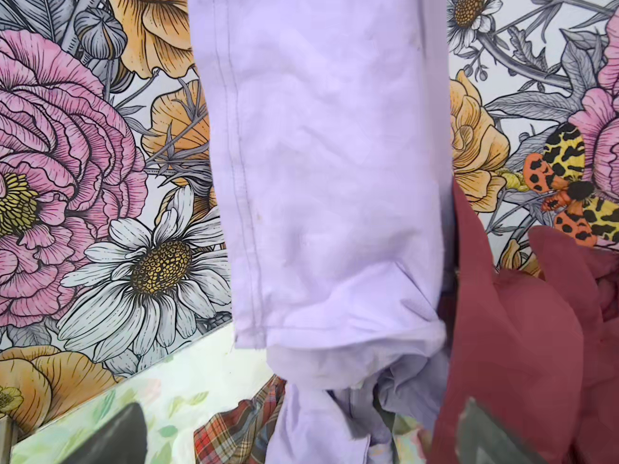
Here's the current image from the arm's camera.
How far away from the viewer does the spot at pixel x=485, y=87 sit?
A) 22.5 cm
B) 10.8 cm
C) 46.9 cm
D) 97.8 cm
C
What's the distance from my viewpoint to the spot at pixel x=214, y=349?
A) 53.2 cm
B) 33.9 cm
A
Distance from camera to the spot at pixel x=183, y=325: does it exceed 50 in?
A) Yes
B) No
B
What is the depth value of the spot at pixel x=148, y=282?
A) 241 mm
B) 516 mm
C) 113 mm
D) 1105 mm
B
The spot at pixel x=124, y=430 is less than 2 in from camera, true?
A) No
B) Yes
A
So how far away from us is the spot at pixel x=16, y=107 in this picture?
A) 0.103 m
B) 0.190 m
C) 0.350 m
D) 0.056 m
C
